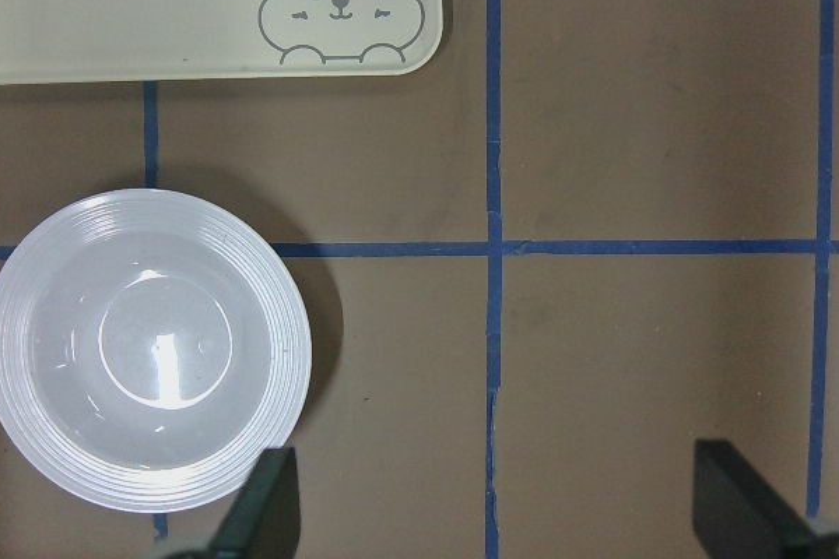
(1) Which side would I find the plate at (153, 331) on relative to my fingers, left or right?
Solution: left
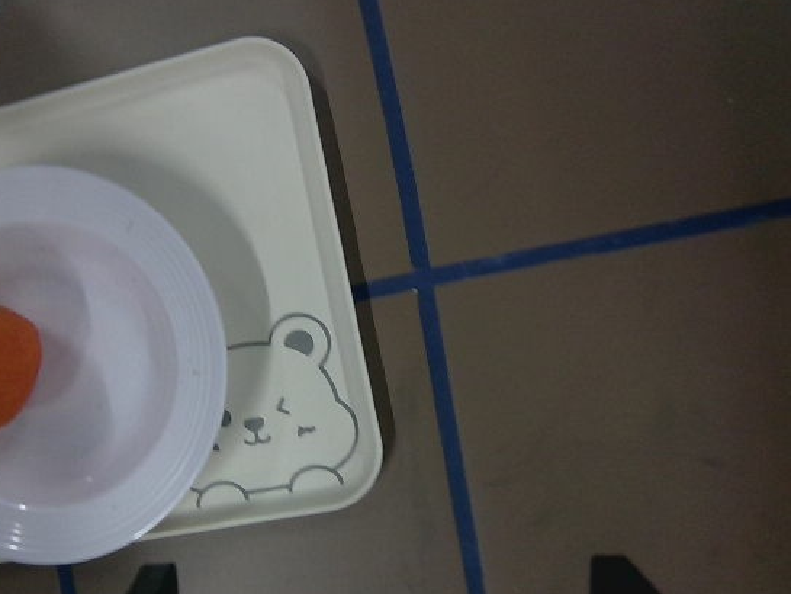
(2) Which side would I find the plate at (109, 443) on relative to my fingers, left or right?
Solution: left
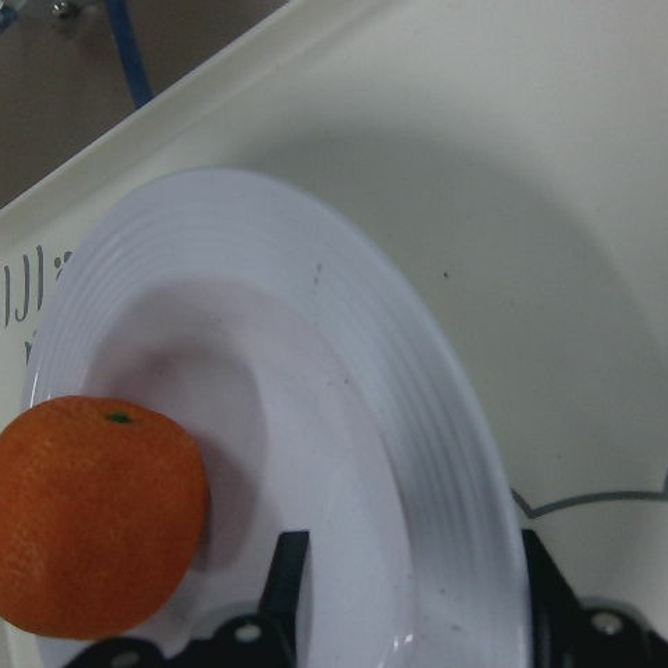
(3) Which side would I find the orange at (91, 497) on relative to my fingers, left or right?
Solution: left
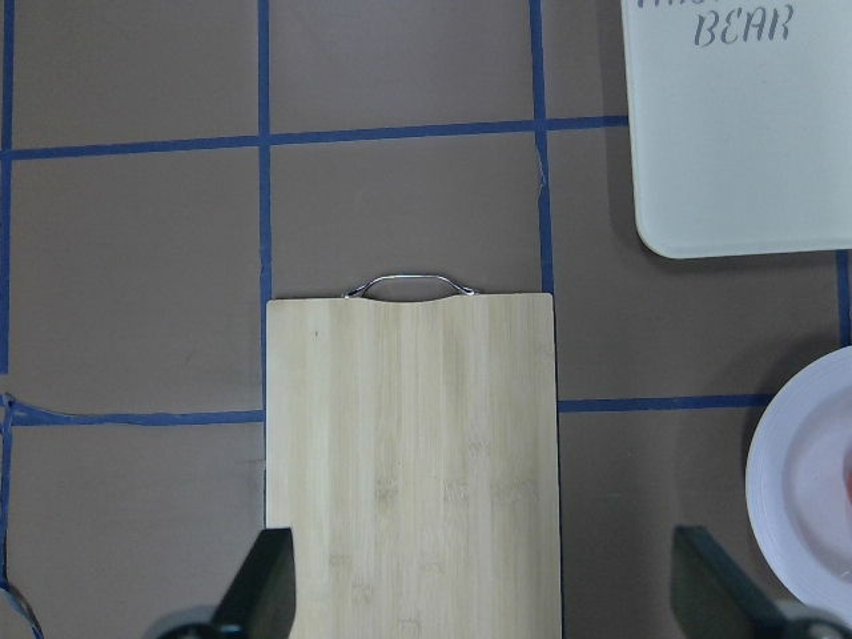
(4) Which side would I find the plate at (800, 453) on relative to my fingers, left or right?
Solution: right
